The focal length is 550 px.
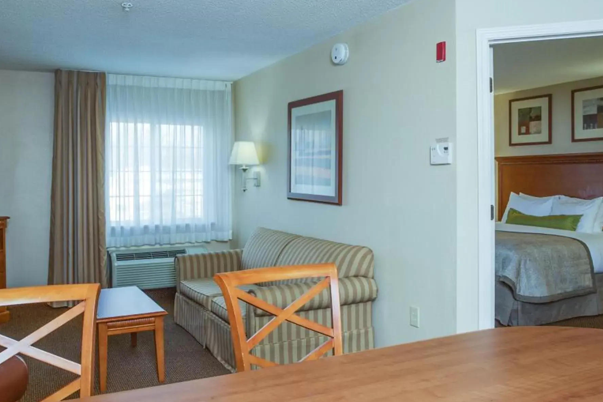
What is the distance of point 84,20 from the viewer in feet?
12.1

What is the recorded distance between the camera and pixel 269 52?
467 centimetres

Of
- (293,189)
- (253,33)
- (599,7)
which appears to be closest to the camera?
(599,7)

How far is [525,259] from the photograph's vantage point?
426 centimetres

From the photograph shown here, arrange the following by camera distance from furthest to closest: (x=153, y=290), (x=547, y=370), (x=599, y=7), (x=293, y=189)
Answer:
(x=153, y=290)
(x=293, y=189)
(x=599, y=7)
(x=547, y=370)

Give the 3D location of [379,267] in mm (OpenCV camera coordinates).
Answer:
(518, 447, 3667)

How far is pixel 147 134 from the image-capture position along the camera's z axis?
568 cm

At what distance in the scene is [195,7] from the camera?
344cm

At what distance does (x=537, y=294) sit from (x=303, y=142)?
220cm

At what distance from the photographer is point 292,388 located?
115 centimetres

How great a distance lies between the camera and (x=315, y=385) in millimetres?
1165

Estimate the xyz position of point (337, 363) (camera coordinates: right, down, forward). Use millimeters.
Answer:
(86, 395, 1319)

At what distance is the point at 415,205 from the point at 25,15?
276cm

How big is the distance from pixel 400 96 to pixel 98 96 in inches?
128

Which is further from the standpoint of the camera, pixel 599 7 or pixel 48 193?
pixel 48 193

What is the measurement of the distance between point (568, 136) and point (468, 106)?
3912mm

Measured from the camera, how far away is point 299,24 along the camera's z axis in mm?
3873

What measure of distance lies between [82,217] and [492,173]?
153 inches

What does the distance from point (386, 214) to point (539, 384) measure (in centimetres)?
244

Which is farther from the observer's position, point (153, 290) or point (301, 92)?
point (153, 290)

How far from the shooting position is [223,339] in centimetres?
353

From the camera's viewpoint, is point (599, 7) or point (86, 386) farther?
point (599, 7)

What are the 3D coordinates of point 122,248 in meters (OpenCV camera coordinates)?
(-1.83, 0.49, 5.57)
